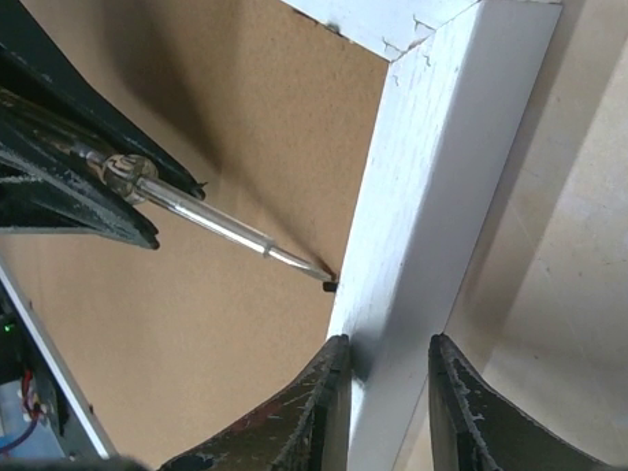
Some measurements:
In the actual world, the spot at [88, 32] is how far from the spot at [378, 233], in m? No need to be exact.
Around 0.20 meters
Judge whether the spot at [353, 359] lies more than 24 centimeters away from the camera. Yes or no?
No
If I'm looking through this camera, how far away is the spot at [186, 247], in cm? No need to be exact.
Around 23 centimeters
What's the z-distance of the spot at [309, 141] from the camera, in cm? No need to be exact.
Around 15 centimeters
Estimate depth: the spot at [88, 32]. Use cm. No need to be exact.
Around 27 centimeters
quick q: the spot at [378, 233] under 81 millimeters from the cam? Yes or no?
No
